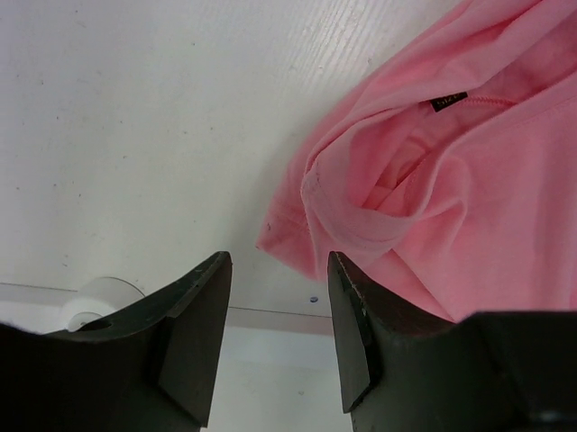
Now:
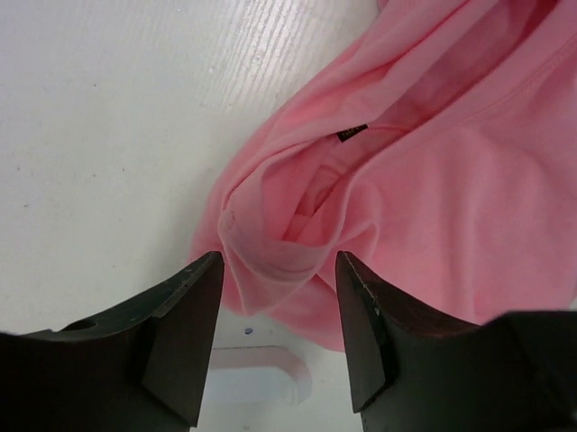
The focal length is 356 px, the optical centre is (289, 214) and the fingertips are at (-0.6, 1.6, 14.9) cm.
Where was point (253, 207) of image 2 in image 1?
[338, 171]
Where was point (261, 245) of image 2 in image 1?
[342, 210]
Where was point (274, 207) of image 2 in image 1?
[356, 175]
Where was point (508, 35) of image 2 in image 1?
out of view
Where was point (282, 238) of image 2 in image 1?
[363, 207]
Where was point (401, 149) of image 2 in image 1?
[503, 124]
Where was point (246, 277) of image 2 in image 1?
[324, 241]
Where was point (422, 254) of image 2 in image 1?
[513, 241]
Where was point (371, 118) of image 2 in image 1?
[475, 85]
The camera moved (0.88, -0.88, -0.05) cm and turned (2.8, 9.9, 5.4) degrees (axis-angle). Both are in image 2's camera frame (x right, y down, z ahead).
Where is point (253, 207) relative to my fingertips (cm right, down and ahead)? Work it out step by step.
Match in image 1: (338, 171)
Lens distortion: small
Without the rotation = (338, 171) rotated by (-2.8, -9.9, -5.4) degrees = (273, 187)
Parallax in x = 273 - 253 = 20 px
Pixels from centre = 273 - 289 = -16 px
Depth = (focal length × move right - pixels from centre × move ahead) / parallax = (356 × 0.88 - (-16) × (-0.05)) / 20 = (313.28 - 0.8) / 20 = 312.48 / 20 = 15.6 cm
Right of the camera = (x - centre x) × depth / focal length = (253 - 289) × 15.6 / 356 = -1.6 cm
Down from the camera = (y - centre y) × depth / focal length = (207 - 214) × 15.6 / 356 = -0.3 cm
Offset = (right, down, depth) - fingertips = (-1.6, -0.3, 15.6) - (-0.6, 1.6, 14.9) = (-1.0, -1.9, 0.7) cm
Between the fingers? no
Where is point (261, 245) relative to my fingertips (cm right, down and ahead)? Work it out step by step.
Match in image 1: (342, 210)
Lens distortion: small
Without the rotation = (342, 210) rotated by (-2.8, -9.9, -5.4) degrees = (280, 225)
Parallax in y = 225 - 245 = -20 px
Pixels from centre = 225 - 214 = 11 px
Depth = (focal length × move down - pixels from centre × move ahead) / parallax = (356 × (-0.88) - 11 × (-0.05)) / (-20) = (-313.28 - (-0.55)) / (-20) = -312.73 / (-20) = 15.6 cm
Right of the camera = (x - centre x) × depth / focal length = (261 - 289) × 15.6 / 356 = -1.2 cm
Down from the camera = (y - centre y) × depth / focal length = (245 - 214) × 15.6 / 356 = 1.4 cm
Offset = (right, down, depth) - fingertips = (-1.2, 1.4, 15.6) - (-0.6, 1.6, 14.9) = (-0.6, -0.2, 0.7) cm
Between the fingers? maybe
